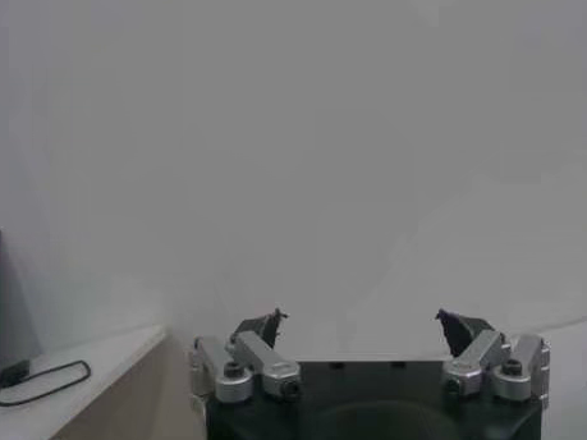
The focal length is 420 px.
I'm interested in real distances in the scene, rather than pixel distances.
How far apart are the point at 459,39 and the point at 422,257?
0.324 m

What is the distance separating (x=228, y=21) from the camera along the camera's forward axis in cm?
62.7

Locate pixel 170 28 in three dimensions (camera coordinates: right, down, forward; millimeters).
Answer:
(-179, -282, 644)

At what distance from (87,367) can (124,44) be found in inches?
18.50

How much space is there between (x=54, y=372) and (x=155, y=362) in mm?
153

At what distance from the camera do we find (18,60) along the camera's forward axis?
0.697 meters

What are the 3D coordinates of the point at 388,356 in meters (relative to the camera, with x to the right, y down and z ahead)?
(0.156, 0.223, 0.673)

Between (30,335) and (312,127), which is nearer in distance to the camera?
(312,127)

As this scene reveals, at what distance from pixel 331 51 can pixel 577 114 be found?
36.8 centimetres

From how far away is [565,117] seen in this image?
569 millimetres

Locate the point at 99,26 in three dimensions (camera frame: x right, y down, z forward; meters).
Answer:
(-0.289, -0.290, 0.663)

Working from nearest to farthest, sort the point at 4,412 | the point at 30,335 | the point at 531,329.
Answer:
1. the point at 4,412
2. the point at 531,329
3. the point at 30,335

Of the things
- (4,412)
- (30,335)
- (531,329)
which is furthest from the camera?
(30,335)

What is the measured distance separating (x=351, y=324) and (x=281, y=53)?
0.430 meters

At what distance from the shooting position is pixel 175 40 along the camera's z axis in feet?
2.118

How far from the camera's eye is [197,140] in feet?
2.184

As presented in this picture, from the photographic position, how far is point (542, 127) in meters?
0.577

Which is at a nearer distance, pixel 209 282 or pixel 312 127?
pixel 312 127

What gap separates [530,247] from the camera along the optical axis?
0.607 metres

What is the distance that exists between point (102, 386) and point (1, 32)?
0.556 meters

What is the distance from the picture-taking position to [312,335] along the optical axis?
68.9 cm

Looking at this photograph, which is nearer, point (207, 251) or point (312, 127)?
point (312, 127)

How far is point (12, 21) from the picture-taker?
688 millimetres
